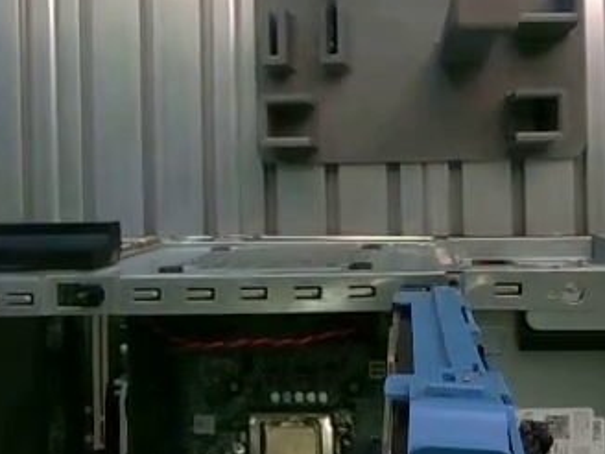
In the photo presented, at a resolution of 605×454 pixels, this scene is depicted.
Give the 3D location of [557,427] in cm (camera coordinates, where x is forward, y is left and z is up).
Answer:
(30.5, -10.9, -8.6)

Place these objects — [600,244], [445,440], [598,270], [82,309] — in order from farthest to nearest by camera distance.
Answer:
[600,244], [82,309], [598,270], [445,440]

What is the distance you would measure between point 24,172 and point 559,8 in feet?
1.171

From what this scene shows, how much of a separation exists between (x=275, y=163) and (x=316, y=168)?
26 millimetres

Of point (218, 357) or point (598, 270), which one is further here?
point (218, 357)

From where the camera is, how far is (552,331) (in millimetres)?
292

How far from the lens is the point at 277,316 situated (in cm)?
31.5

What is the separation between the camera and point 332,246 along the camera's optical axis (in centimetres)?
40.2

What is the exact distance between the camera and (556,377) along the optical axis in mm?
304

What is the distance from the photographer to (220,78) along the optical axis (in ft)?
1.555

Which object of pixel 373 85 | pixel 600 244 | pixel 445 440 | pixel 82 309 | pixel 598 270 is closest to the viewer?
pixel 445 440

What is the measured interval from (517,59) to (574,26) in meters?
0.044

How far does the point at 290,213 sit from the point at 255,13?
128mm

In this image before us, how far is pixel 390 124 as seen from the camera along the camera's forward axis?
0.454 meters

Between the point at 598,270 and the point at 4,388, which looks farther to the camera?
the point at 4,388

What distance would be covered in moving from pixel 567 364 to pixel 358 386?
0.179 m

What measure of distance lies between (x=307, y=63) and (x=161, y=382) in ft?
0.695

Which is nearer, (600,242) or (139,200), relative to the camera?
(600,242)

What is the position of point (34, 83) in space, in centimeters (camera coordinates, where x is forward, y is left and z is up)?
(49.3, 17.2, 9.3)

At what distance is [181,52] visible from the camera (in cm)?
47.7

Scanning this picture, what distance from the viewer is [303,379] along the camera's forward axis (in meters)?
0.463

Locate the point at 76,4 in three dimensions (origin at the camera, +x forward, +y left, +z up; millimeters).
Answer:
(485, 145, 144)

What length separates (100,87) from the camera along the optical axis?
486 mm
